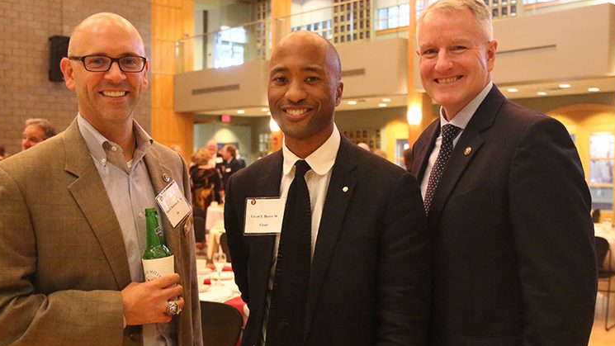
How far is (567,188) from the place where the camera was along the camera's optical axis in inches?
58.9

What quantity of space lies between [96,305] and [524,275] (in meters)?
1.08

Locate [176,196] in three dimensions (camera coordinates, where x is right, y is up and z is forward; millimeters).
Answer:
(-386, -71, 1787)

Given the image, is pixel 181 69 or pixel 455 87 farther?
pixel 181 69

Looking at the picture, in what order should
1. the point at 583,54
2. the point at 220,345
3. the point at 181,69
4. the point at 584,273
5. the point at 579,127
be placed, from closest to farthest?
1. the point at 584,273
2. the point at 220,345
3. the point at 583,54
4. the point at 579,127
5. the point at 181,69

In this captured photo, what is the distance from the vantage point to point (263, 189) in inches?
67.7

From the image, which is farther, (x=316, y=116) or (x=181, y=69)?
(x=181, y=69)

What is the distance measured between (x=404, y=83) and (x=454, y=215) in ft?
35.7

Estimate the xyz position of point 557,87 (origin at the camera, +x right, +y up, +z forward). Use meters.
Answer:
(4.88, 1.66, 11.89)

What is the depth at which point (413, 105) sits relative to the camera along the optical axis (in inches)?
479

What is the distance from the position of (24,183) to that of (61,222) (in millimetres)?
134

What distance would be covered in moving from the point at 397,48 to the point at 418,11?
2.68 feet

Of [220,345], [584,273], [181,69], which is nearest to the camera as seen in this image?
[584,273]

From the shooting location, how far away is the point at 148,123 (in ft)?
53.0

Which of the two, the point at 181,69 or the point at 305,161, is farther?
the point at 181,69

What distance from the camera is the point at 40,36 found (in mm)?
13802

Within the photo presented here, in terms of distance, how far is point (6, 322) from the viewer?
1455 mm

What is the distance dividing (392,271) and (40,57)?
14044mm

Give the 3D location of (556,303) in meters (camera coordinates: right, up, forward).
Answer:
(0.61, -0.32, 1.48)

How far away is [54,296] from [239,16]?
18926mm

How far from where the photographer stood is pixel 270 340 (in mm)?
1609

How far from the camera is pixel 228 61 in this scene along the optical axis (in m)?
15.5

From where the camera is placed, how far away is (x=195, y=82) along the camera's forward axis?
53.1ft
